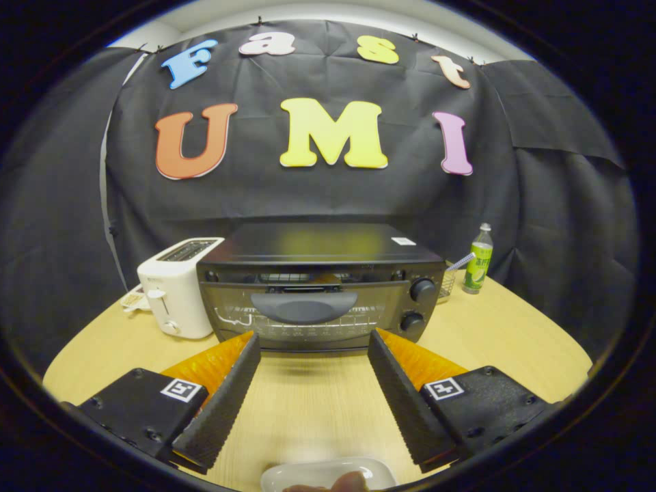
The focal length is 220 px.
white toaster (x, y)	x=177, y=287
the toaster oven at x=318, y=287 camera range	24.0 centimetres
